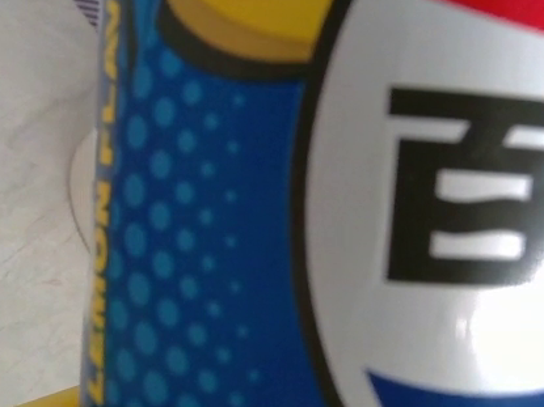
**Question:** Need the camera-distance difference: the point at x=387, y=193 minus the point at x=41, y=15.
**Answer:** approximately -48.0 cm

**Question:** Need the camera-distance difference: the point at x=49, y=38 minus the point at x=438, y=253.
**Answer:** approximately 47.2 cm

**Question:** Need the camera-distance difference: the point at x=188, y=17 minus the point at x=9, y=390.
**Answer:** approximately -27.4 cm

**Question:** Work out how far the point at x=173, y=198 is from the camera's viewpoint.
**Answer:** approximately 5.0 cm

